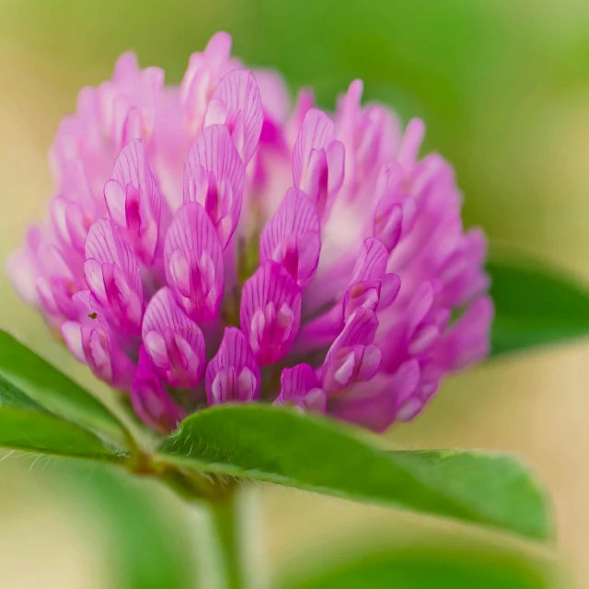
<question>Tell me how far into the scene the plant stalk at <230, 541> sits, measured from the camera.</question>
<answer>8.6 centimetres</answer>
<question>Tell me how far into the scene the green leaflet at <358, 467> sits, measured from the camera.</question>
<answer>6.0 centimetres</answer>
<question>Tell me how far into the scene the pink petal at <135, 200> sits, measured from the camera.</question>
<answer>7.2 centimetres</answer>
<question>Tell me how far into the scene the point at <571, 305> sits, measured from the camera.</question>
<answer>9.6 centimetres</answer>
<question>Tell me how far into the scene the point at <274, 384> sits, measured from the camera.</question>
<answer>7.5 centimetres</answer>
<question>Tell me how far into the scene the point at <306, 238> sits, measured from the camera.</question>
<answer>7.0 centimetres</answer>
